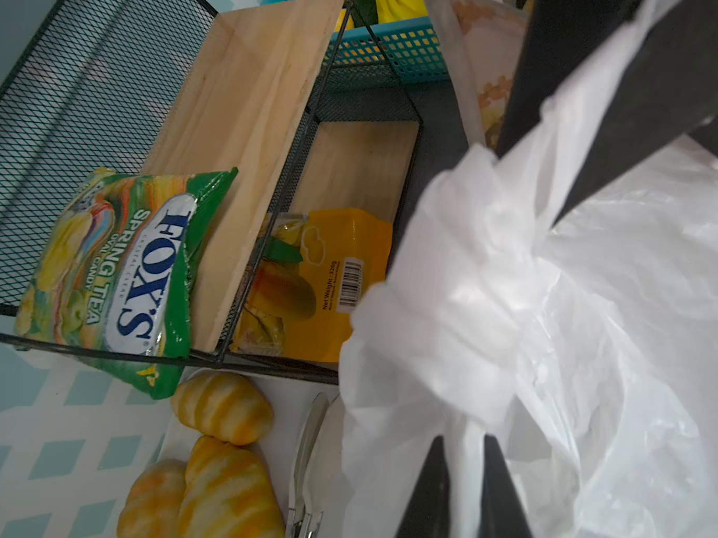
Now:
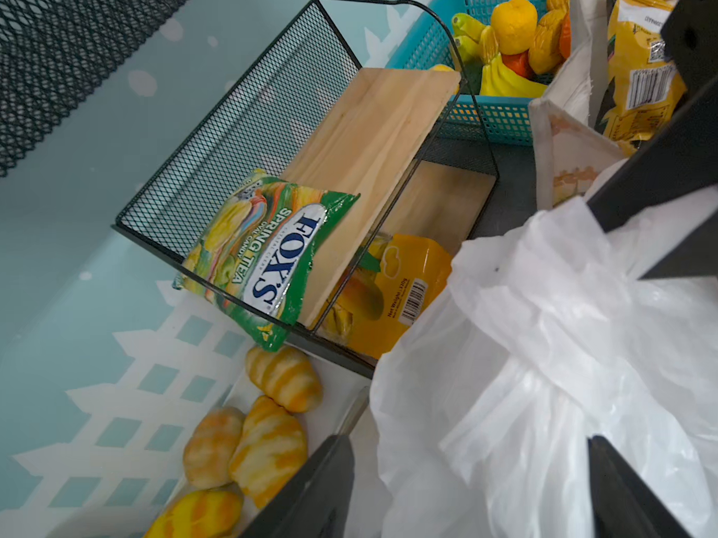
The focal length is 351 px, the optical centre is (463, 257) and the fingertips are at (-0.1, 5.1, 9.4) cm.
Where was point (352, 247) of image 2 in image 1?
[248, 239]
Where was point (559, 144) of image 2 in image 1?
[474, 47]
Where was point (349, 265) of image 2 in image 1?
[249, 262]
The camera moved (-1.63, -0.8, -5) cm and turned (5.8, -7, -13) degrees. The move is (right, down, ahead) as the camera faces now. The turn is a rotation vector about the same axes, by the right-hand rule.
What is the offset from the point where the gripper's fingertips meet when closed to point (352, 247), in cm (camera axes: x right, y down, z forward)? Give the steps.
Same point in image 1: (248, 239)
Lens distortion: small
Corrected for the turn = (248, 239) rotated by (-5.8, 7, 13) degrees = (309, 234)
Disparity in x = 309 − 352 = -43 px
Pixels from centre = 309 − 463 = -154 px
Depth = (focal length × move right − pixels from centre × move ahead) ÷ disparity = (351 × (-1.63) − (-154) × (-5)) ÷ (-43) = (-572.13 − 770) ÷ (-43) = -1342.13 ÷ (-43) = 31.2 cm
Right of the camera = (x − centre x) × depth ÷ focal length = (352 − 463) × 31.2 ÷ 351 = -9.9 cm
Down from the camera = (y − centre y) × depth ÷ focal length = (247 − 257) × 31.2 ÷ 351 = -0.9 cm
From the fingertips = (right, down, depth) − fingertips = (-9.9, -0.9, 31.2) − (-0.1, 5.1, 9.4) = (-9.8, -6.0, 21.8) cm
Would closing now pinch that exact spot? no
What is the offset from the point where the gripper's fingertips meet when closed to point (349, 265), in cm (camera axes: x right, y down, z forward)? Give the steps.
Same point in image 1: (249, 262)
Lens distortion: small
Corrected for the turn = (249, 262) rotated by (-5.8, 7, 13) degrees = (304, 255)
Disparity in x = 304 − 349 = -45 px
Pixels from centre = 304 − 463 = -159 px
Depth = (focal length × move right − pixels from centre × move ahead) ÷ disparity = (351 × (-1.63) − (-159) × (-5)) ÷ (-45) = (-572.13 − 795) ÷ (-45) = -1367.13 ÷ (-45) = 30.4 cm
Right of the camera = (x − centre x) × depth ÷ focal length = (349 − 463) × 30.4 ÷ 351 = -9.9 cm
Down from the camera = (y − centre y) × depth ÷ focal length = (265 − 257) × 30.4 ÷ 351 = 0.7 cm
From the fingertips = (right, down, depth) − fingertips = (-9.9, 0.7, 30.4) − (-0.1, 5.1, 9.4) = (-9.8, -4.4, 21.0) cm
Would closing now pinch that exact spot? no
